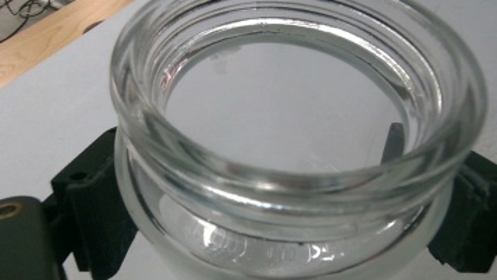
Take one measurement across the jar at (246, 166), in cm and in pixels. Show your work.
Physical span ≈ 9.1 cm
Edge pixels: (116, 166), (458, 166)
Apparent span = 458 − 116 = 342 px
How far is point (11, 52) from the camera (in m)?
0.317
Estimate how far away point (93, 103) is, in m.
0.246
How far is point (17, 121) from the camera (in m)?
0.235
